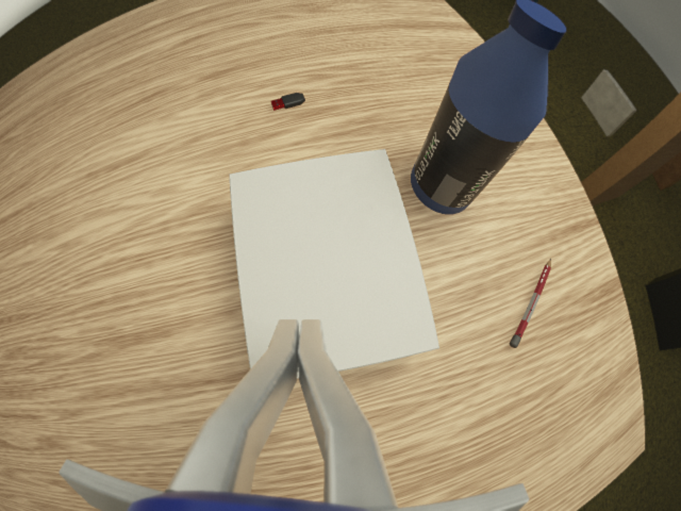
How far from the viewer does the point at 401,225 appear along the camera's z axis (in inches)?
8.20

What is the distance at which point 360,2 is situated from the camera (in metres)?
0.380

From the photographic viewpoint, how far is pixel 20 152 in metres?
0.279

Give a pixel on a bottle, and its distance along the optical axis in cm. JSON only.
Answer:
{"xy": [487, 110], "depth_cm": 15.4}

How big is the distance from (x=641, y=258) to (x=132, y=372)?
6.274 ft

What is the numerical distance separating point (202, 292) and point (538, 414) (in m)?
0.319

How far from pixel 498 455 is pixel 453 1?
7.913 ft

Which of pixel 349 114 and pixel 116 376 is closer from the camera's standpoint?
pixel 116 376

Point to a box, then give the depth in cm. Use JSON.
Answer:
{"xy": [330, 258], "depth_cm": 19.9}

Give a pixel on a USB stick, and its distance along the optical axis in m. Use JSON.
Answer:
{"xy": [288, 101], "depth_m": 0.297}

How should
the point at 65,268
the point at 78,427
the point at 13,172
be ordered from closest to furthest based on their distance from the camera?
the point at 78,427
the point at 65,268
the point at 13,172

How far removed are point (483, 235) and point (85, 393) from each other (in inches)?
15.68

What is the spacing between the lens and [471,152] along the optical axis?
0.624 feet

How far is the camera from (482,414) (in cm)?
22.6

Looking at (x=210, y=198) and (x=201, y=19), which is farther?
(x=201, y=19)

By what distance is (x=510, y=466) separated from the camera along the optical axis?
0.212 metres

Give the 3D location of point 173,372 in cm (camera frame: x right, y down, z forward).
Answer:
(-13.4, 9.6, 22.2)

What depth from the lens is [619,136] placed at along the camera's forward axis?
1329mm

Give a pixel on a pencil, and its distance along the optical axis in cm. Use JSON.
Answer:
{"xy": [531, 306], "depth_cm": 24.8}

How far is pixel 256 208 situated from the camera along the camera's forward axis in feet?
0.677

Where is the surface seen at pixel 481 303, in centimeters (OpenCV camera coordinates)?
(12.2, 4.1, 25.4)
